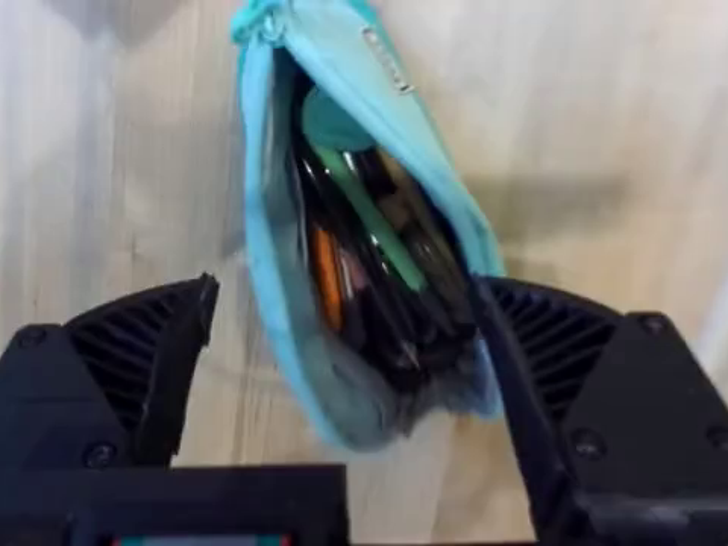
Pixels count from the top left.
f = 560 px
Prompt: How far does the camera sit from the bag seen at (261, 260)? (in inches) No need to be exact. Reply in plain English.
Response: 9in, roughly.

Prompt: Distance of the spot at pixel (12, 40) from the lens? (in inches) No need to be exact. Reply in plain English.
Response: Depth: 13in.

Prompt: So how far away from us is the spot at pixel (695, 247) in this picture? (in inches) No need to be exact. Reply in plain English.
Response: Around 12in.

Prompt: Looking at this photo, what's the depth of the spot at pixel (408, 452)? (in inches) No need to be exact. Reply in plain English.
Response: It's roughly 14in from the lens.

